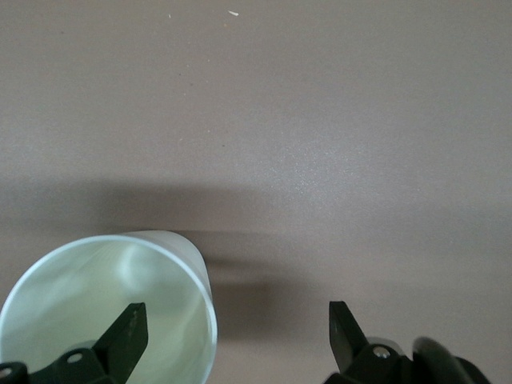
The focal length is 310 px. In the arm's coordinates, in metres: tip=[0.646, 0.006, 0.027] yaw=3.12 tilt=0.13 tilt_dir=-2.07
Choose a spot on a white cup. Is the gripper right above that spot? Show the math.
White cup: pixel (68, 298)
Spot straight below the gripper: (237, 288)
Gap right in the image ≈ -0.076 m
Gap up in the image ≈ 0.013 m (measured parallel to the ground, though from here the point appears below the landing spot)
Image right, in the arm's axes = (cos(yaw), sin(yaw)) = (cos(3.12), sin(3.12)) = (-1.000, 0.022)
Image up, in the arm's axes = (-sin(yaw), cos(yaw)) = (-0.022, -1.000)
Move = gap right × image right + gap up × image up = -0.076 × (-1.000, 0.022) + 0.013 × (-0.022, -1.000) = (0.076, -0.015) m
New position = tip + move = (0.646, 0.006) + (0.076, -0.015) = (0.722, -0.009) m
Length of the move = √(0.076² + (-0.015)²) = 0.077 m
Lined up (within 0.02 m)? 0.077 ≥ 0.02, so no
